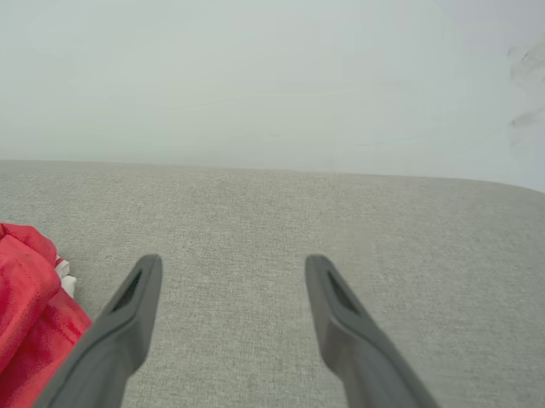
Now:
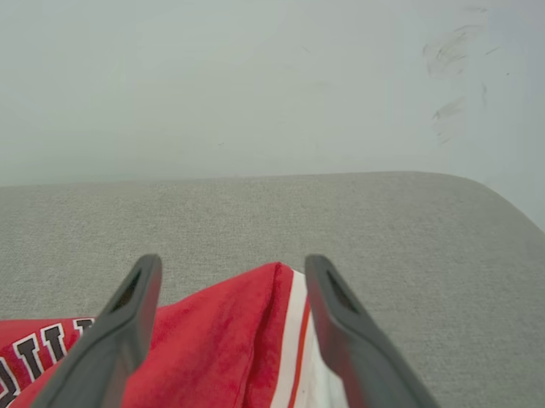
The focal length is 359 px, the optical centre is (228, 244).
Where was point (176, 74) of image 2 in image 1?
[239, 59]
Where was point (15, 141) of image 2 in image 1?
[66, 116]
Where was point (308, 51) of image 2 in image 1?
[383, 44]
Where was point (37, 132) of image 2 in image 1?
[90, 109]
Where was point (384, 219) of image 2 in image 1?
[465, 230]
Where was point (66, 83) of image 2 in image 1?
[125, 60]
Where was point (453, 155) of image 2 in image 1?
[524, 168]
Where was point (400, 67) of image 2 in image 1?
[480, 69]
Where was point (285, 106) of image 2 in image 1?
[350, 101]
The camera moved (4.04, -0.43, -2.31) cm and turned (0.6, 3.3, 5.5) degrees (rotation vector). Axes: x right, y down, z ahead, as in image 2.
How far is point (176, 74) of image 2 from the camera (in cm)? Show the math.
In image 1: (239, 59)
Lens distortion: small
Corrected for the turn = (239, 59) rotated by (-0.6, -3.3, -5.5) degrees = (201, 64)
Shift in x = 201 - 176 = 25 px
Pixels from centre = 201 - 228 = -27 px
Depth = (focal length · move right - pixels from centre · move ahead) / shift = (359 · 4.04 - (-27) · (-2.31)) / 25 = (1450.36 - 62.37) / 25 = 1387.99 / 25 = 55.5 cm
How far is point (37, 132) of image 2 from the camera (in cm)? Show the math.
In image 1: (90, 109)
Lens distortion: small
Corrected for the turn = (90, 109) rotated by (-0.6, -3.3, -5.5) degrees = (54, 125)
Shift in x = 54 - 37 = 17 px
Pixels from centre = 54 - 228 = -174 px
Depth = (focal length · move right - pixels from centre · move ahead) / shift = (359 · 4.04 - (-174) · (-2.31)) / 17 = (1450.36 - 401.94) / 17 = 1048.42 / 17 = 61.7 cm
